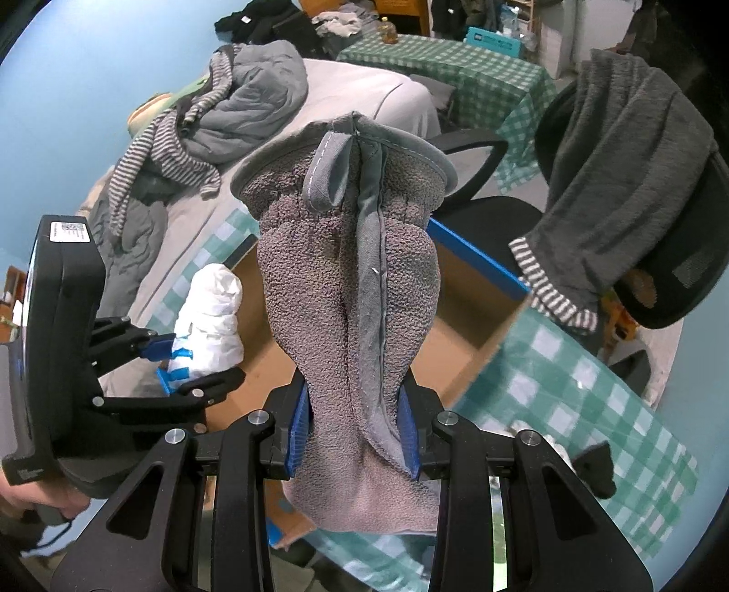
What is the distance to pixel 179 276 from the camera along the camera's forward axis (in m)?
0.425

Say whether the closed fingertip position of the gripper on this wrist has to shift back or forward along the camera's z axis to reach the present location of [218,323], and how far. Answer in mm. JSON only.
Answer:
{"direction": "forward", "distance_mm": 34}

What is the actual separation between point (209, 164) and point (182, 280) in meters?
0.693

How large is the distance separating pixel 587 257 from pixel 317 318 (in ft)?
1.900

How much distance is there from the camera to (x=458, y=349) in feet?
0.949

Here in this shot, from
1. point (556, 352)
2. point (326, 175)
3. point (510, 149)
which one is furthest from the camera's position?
point (510, 149)

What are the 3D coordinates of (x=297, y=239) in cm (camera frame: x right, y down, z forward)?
(-2.0, -2.0, 10.0)

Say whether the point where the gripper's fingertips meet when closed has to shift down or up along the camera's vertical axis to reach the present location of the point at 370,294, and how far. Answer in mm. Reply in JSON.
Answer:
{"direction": "up", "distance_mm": 37}

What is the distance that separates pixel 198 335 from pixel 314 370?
101mm

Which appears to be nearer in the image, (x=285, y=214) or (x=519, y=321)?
(x=285, y=214)

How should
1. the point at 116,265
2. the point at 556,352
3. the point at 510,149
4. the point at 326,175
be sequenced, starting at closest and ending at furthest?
1. the point at 326,175
2. the point at 556,352
3. the point at 116,265
4. the point at 510,149

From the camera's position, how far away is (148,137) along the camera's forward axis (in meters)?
0.726

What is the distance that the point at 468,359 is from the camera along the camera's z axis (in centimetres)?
28.2

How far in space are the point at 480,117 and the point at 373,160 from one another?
1.502 metres

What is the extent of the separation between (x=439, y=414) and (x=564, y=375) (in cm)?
28.0

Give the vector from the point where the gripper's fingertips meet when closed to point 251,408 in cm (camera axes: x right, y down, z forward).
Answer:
(-13.1, 11.0, 19.7)

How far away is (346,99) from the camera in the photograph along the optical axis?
882mm

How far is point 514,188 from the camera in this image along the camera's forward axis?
110.2 cm

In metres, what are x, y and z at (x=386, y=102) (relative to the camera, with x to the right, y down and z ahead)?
(0.121, -0.693, 0.838)

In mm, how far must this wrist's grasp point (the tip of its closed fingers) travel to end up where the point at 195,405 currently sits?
93

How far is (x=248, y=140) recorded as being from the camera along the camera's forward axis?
0.876 m

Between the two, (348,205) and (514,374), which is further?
(514,374)

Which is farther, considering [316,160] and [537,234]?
[537,234]

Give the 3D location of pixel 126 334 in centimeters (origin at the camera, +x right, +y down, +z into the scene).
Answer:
(-16.0, 2.8, 15.0)

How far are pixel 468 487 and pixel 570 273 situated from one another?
1.939ft

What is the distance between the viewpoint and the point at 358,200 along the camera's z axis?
9.4cm

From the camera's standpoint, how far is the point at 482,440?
0.064 m
